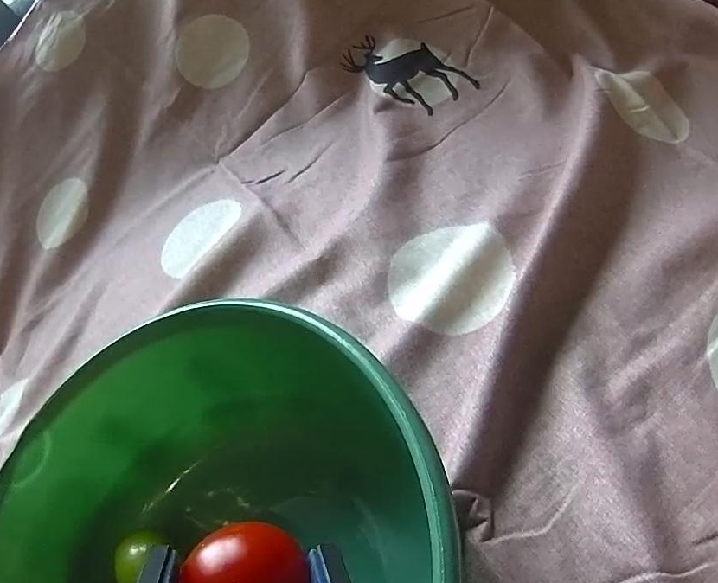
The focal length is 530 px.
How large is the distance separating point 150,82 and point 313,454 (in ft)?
1.277

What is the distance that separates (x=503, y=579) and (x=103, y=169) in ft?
1.459

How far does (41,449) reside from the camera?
0.641ft

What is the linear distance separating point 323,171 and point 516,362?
199mm

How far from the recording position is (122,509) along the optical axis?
220 mm

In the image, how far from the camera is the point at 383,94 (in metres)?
0.367

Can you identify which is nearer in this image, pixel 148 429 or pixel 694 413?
pixel 694 413

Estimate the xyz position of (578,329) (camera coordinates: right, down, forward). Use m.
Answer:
(0.096, 0.012, 0.219)

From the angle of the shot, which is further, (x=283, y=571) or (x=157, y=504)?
(x=157, y=504)

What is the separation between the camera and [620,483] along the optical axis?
0.550ft

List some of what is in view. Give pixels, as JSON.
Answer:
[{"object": "bowl", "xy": [332, 367]}]

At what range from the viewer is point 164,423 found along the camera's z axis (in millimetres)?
224

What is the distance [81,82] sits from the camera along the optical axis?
44.8cm

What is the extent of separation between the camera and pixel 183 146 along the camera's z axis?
16.82 inches

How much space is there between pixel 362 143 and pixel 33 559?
0.319 metres

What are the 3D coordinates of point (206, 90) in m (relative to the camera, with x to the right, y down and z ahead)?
(-0.120, -0.179, 0.426)

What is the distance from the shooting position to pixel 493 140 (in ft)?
1.064

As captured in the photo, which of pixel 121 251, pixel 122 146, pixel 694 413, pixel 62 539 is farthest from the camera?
pixel 122 146
